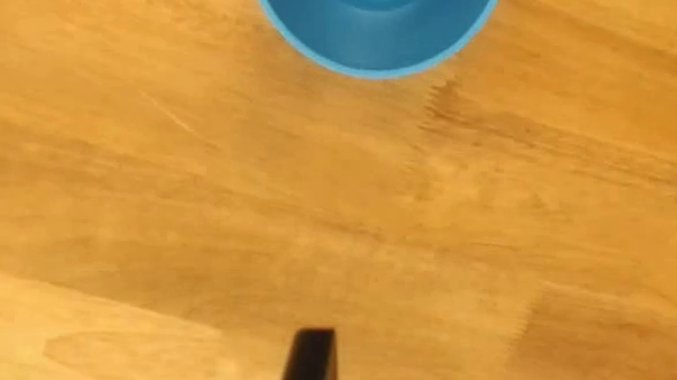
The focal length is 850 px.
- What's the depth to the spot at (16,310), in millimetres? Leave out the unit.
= 433
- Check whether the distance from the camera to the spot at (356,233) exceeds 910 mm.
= Nope.
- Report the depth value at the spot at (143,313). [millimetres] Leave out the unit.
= 429
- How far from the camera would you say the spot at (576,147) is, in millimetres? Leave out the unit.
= 383
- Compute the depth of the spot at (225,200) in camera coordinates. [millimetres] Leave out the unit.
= 404
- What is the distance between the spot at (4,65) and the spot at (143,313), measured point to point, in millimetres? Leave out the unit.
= 131
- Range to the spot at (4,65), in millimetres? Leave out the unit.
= 387
